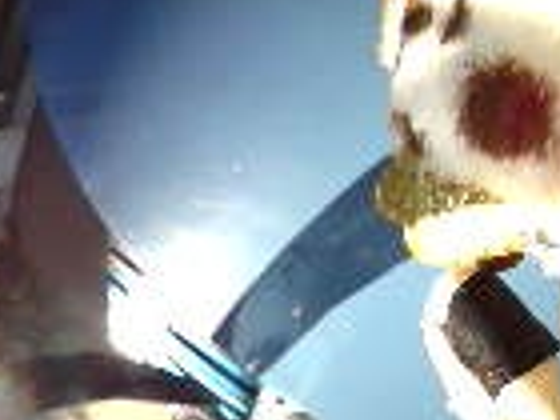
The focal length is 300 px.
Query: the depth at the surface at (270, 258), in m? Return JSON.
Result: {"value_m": 0.145}
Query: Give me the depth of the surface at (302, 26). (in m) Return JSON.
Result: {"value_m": 0.110}
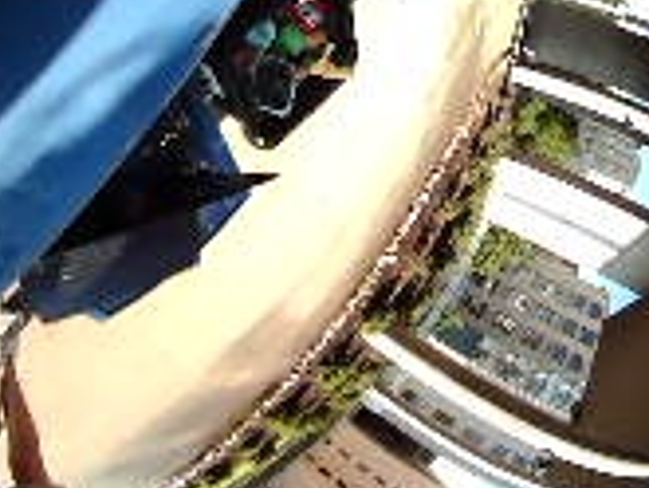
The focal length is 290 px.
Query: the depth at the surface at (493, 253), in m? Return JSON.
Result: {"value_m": 6.518}
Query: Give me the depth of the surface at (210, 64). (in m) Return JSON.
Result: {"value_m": 0.641}
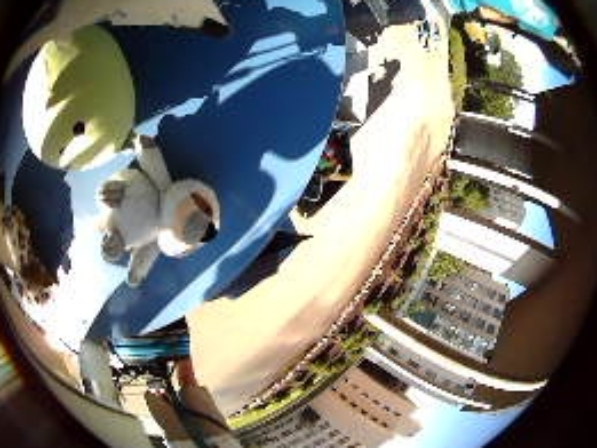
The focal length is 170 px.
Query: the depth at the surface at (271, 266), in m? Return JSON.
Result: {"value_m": 0.792}
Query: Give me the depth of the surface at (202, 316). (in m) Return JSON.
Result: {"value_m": 1.305}
